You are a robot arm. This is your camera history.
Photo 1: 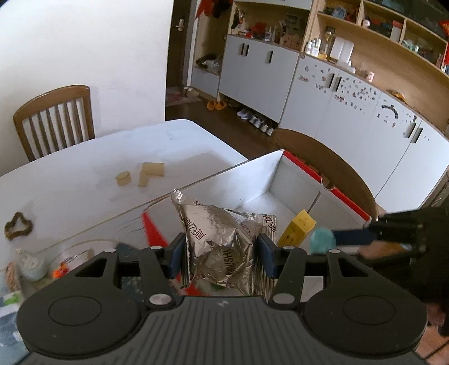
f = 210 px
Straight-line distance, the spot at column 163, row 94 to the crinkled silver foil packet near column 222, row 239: 1395 mm.
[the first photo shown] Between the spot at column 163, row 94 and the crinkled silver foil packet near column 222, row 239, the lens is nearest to the crinkled silver foil packet near column 222, row 239.
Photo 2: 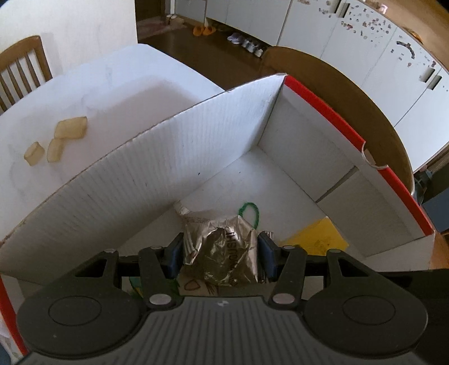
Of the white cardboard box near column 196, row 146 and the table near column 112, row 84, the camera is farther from the table.
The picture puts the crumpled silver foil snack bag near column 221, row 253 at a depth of 131 mm.
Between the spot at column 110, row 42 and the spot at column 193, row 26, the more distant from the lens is the spot at column 193, row 26.
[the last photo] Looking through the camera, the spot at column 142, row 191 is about 153 mm away.
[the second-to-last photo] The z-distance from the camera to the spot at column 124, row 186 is 405 mm.
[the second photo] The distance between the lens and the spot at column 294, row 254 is 93 mm.
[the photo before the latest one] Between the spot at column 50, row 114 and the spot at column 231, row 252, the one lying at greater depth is the spot at column 50, row 114.
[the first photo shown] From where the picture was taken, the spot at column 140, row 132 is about 557 mm away.
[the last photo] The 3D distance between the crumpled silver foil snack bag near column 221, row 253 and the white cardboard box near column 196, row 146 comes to 84 mm.
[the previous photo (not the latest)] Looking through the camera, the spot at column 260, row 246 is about 124 mm away.
